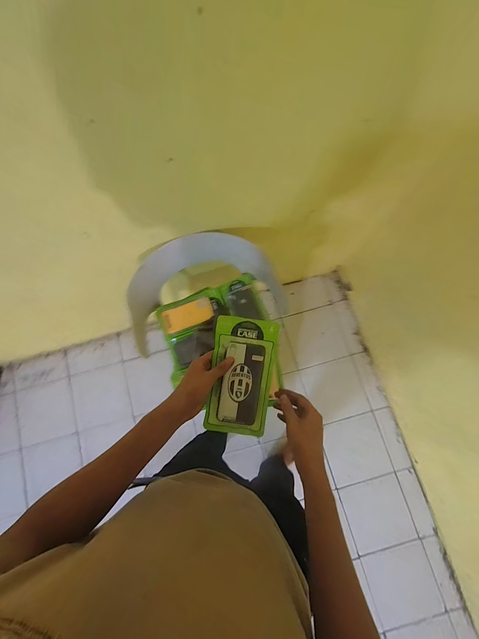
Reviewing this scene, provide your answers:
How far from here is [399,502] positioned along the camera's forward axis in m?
1.252

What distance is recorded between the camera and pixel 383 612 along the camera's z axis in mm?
1145

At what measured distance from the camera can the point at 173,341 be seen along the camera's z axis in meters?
0.839

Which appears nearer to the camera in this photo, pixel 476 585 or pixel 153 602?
pixel 153 602

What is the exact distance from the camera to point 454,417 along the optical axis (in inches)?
39.45

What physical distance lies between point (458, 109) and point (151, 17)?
836 millimetres

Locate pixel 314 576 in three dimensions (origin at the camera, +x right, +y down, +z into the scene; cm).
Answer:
(9.9, 34.3, 34.6)

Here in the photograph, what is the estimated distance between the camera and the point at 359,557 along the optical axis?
119.5 centimetres

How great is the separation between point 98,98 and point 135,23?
10.8 centimetres

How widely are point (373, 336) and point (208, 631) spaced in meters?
1.320

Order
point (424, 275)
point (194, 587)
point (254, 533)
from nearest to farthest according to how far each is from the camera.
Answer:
point (194, 587) → point (254, 533) → point (424, 275)

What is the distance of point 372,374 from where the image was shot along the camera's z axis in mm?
1367

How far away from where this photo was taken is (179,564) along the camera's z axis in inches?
9.99

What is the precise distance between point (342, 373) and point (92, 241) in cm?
135.4

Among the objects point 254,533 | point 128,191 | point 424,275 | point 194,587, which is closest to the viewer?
point 194,587

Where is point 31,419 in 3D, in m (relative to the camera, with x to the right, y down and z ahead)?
(-1.063, 0.516, 1.311)

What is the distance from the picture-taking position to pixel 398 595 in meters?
1.168

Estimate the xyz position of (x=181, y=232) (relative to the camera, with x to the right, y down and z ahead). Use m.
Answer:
(-0.169, -0.249, 0.778)

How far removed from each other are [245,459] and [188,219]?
111.4 centimetres

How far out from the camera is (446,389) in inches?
39.65

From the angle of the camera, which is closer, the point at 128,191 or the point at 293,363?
the point at 128,191

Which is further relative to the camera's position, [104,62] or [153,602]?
[104,62]

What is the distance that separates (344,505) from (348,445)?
0.892 ft
